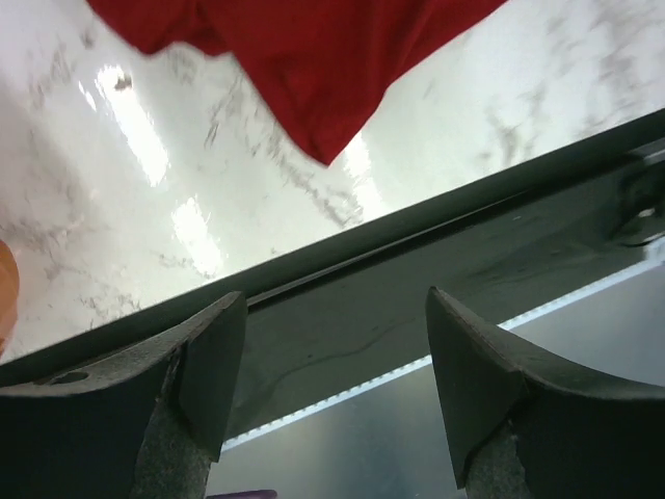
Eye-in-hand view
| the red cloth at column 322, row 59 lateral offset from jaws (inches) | 0.3 left |
